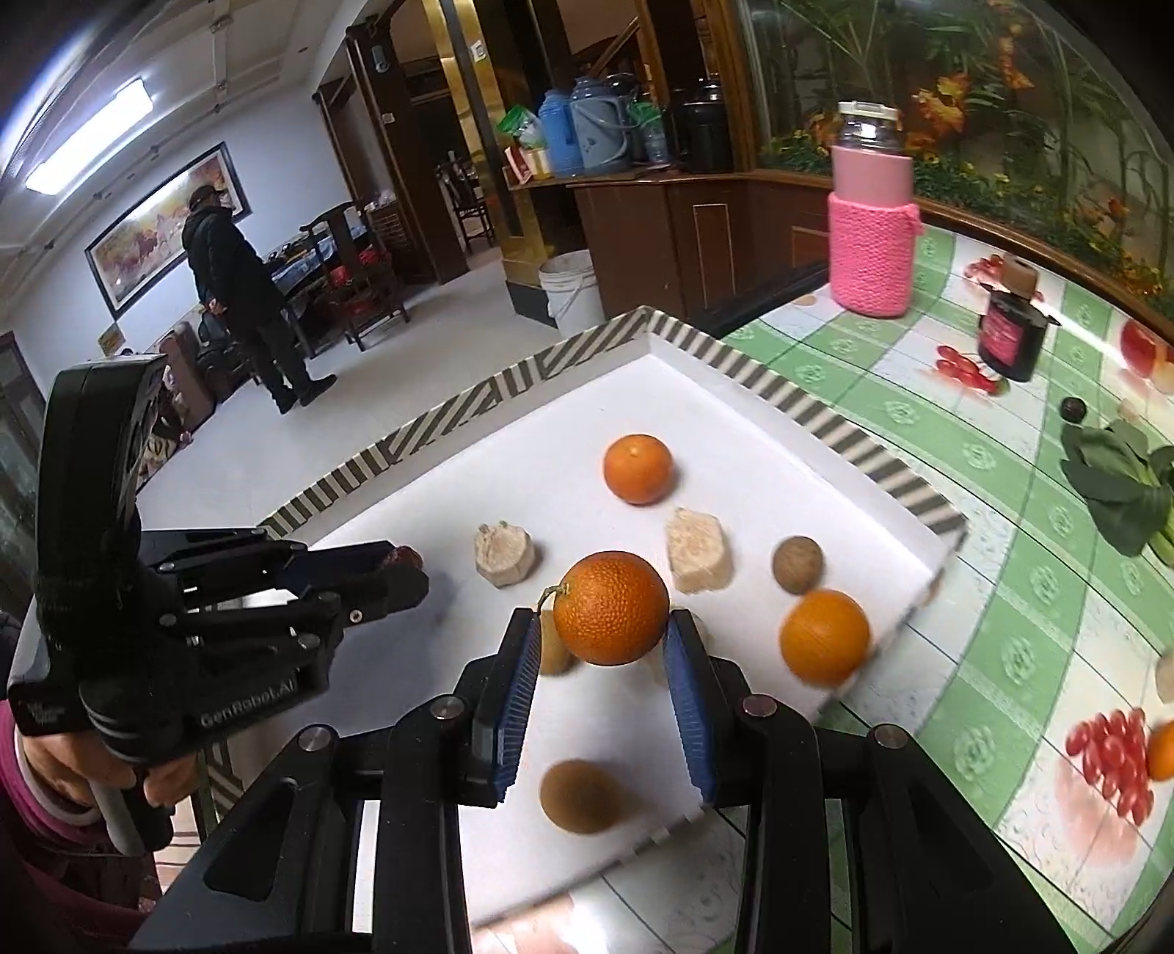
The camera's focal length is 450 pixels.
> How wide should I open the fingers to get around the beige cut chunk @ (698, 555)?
0.9 in.
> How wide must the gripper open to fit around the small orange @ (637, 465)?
1.2 in.
